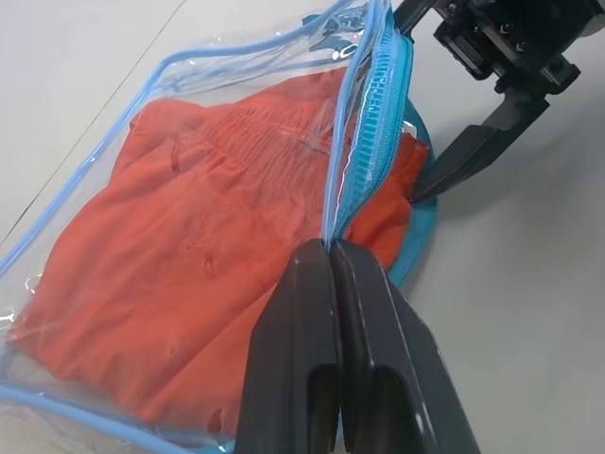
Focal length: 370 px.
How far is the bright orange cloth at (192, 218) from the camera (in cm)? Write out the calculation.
Actual size ≈ 16.0 cm
Edges: (115, 399), (244, 99)
Size in pixels = √((244 − 115)² + (399 − 99)²) = 327 px
Distance = focal length × actual size ÷ size in pixels = 370 × 16.0 ÷ 327 = 18.1 cm
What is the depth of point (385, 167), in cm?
10.3
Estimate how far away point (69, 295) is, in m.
0.178
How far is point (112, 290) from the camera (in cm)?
17.2
